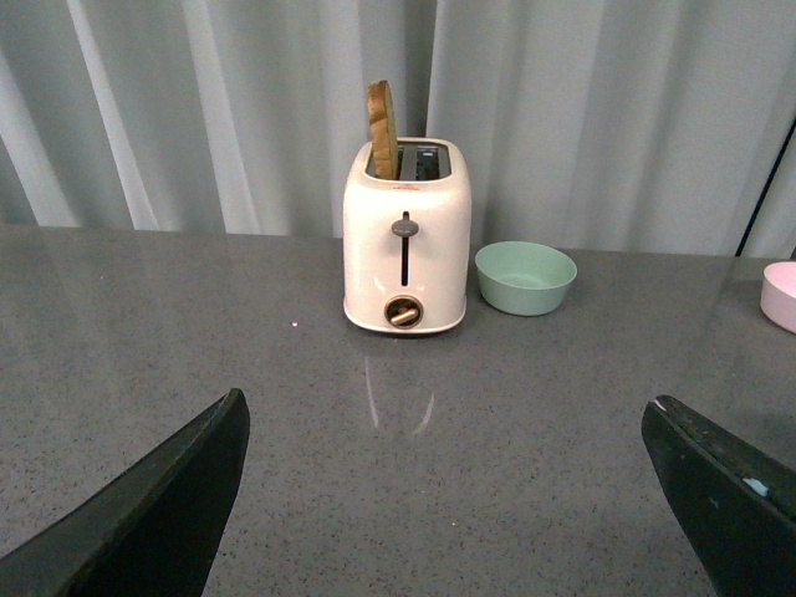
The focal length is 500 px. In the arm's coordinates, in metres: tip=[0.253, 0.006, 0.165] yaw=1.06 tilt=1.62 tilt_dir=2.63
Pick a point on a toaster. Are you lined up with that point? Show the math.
Toaster: at (407, 223)
Spot straight below the gripper: below the picture
Offset right in the picture ≈ 0.005 m
Offset up in the picture ≈ 0.350 m
Picture right, in the arm's axes = (cos(yaw), sin(yaw)) = (cos(1.06), sin(1.06)) = (0.489, 0.872)
Picture up, in the arm's axes = (-sin(yaw), cos(yaw)) = (-0.872, 0.489)
Move = offset right × picture right + offset up × picture up = 0.005 × (0.489, 0.872) + 0.350 × (-0.872, 0.489) = (-0.303, 0.176) m
Goal = tip + move = (0.253, 0.006) + (-0.303, 0.176) = (-0.050, 0.182) m
Length of the move = √((-0.303)² + 0.176²) = 0.350 m
Lined up (within 0.02 m)? 0.350 ≥ 0.02, so no
